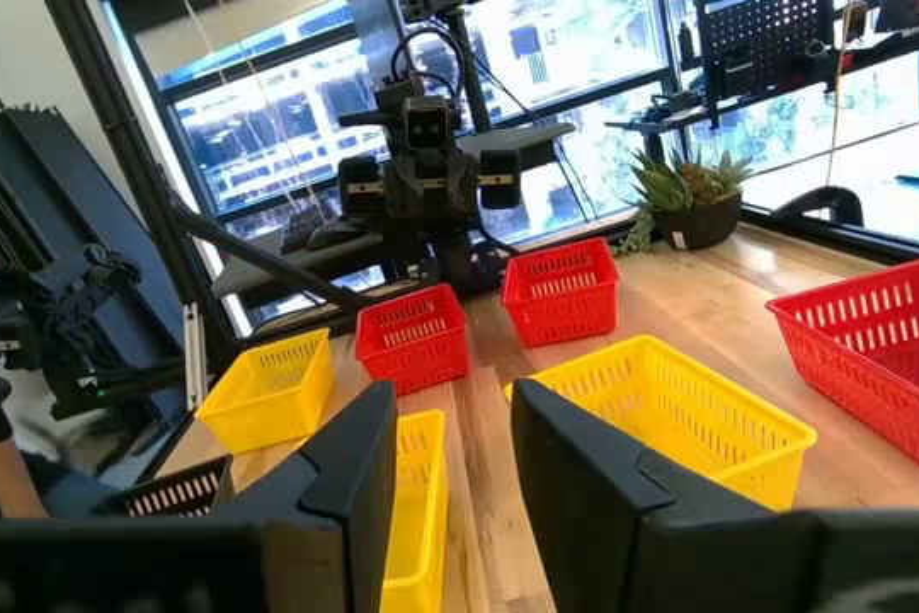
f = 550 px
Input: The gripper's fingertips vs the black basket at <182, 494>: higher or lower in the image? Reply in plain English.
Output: The gripper's fingertips are higher in the image.
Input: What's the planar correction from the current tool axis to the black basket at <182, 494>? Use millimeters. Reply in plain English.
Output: The gripper should go 184 millimeters left and 229 millimeters down.
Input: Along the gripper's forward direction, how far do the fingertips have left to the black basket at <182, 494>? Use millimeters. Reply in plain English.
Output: Roughly 251 millimeters.
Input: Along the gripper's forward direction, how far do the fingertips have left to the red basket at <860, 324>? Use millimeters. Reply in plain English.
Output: Roughly 254 millimeters.
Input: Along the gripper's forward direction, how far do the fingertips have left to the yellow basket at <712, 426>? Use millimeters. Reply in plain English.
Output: Roughly 188 millimeters.
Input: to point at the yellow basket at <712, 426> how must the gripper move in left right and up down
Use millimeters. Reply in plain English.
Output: You'd go 172 millimeters right and 126 millimeters down.
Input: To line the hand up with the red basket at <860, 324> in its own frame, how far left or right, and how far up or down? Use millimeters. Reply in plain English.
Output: To center the red basket at <860, 324> on the tool axis, the gripper moves 302 millimeters right and 87 millimeters down.
